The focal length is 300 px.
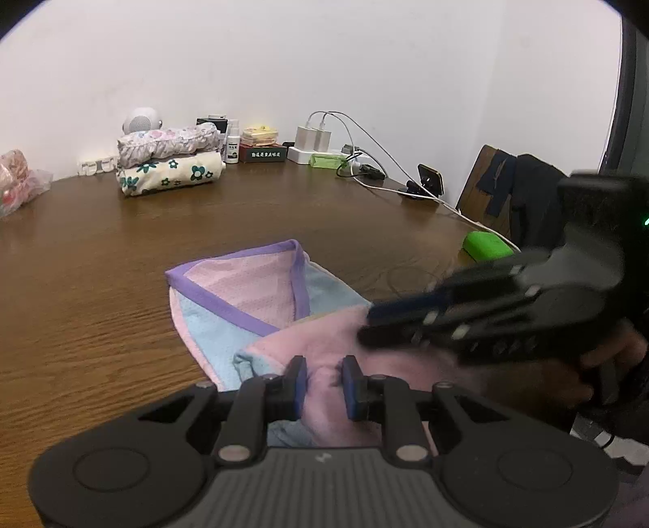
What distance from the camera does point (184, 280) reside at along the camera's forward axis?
0.742 ft

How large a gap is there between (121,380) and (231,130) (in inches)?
22.04

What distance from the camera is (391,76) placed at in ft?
2.414

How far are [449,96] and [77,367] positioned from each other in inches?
49.68

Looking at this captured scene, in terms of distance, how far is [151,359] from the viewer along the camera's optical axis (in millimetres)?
166

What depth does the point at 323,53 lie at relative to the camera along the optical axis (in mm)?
596

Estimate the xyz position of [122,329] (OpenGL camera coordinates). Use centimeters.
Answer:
(-14.4, -2.6, -17.8)

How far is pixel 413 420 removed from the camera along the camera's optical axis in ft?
0.243

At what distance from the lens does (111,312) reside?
7.39 inches

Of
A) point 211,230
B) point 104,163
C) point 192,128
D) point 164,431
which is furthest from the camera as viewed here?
point 104,163

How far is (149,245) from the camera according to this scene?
0.269m

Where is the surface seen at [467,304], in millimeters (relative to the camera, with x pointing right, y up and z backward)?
(102, -8, -200)

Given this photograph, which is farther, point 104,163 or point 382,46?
point 382,46

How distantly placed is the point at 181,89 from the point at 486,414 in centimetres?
72.6

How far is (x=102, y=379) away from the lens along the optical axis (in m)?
0.142

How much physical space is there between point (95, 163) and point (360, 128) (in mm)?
715

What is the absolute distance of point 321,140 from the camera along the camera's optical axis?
2.137ft

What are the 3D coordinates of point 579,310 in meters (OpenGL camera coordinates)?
(0.127, -0.009, -0.111)

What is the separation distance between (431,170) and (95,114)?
0.742 meters

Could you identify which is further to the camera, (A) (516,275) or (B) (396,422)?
(A) (516,275)

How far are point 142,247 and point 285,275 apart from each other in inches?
6.07

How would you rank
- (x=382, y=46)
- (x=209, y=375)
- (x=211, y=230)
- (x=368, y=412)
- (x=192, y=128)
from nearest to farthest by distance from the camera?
(x=368, y=412), (x=209, y=375), (x=211, y=230), (x=192, y=128), (x=382, y=46)
